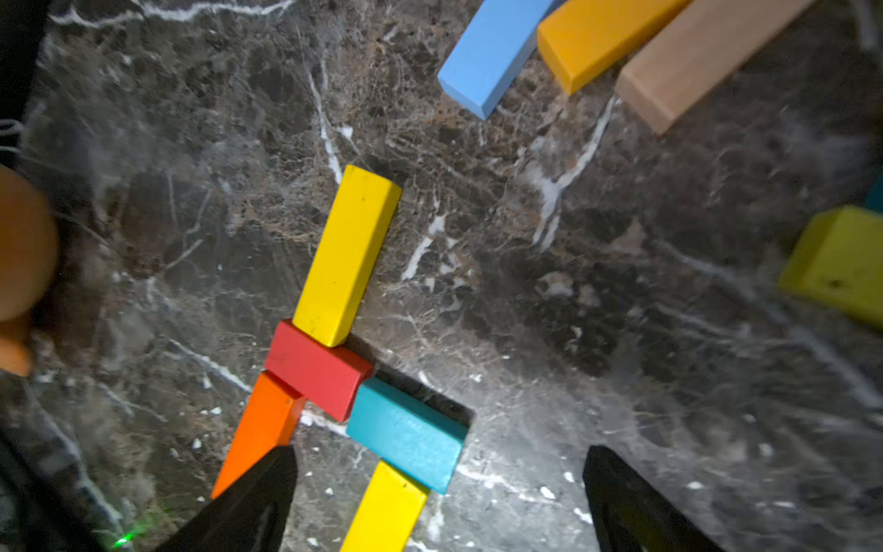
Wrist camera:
> What distance is the yellow block at (366, 200) from the camera at?
16 centimetres
> Looking at the picture, what's the actual width of the yellow block at (366, 200)?
3 centimetres
> How far apart are the teal block at (412, 435) and the red block at (323, 372) in real space, point to point?
6 centimetres
> How long is the yellow block at (366, 200) please?
9 centimetres
> Check the length of the teal block at (412, 435).
6 centimetres
> Looking at this photo, what's the depth of the red block at (323, 372)?
17 centimetres
